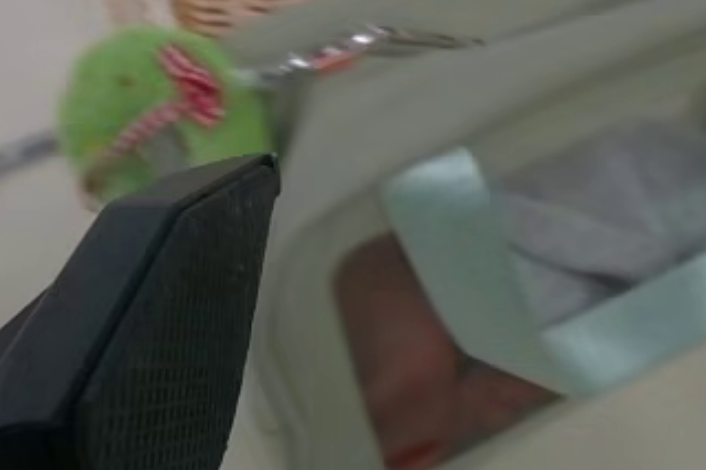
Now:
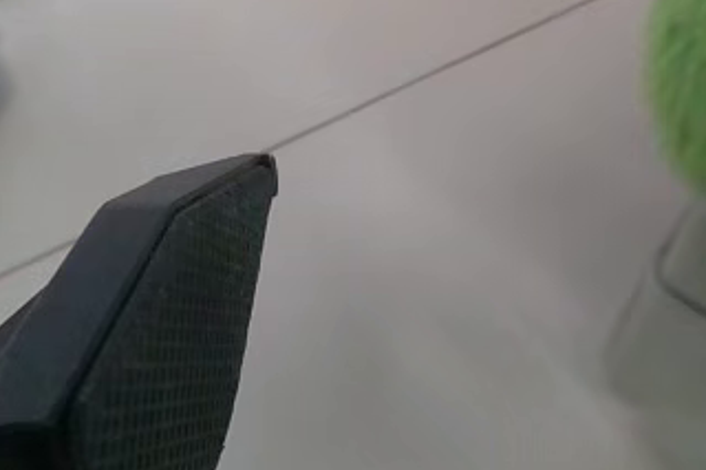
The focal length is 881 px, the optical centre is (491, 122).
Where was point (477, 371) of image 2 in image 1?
out of view
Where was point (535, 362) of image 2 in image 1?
out of view
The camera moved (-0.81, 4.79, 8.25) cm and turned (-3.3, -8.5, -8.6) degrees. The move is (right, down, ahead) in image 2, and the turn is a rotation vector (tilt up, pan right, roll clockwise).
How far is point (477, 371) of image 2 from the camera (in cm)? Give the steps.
Same point in image 1: out of view, so can't triangulate
Depth: about 21.0 cm
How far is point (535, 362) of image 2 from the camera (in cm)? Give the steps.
Same point in image 1: out of view, so can't triangulate
Depth: about 21.2 cm
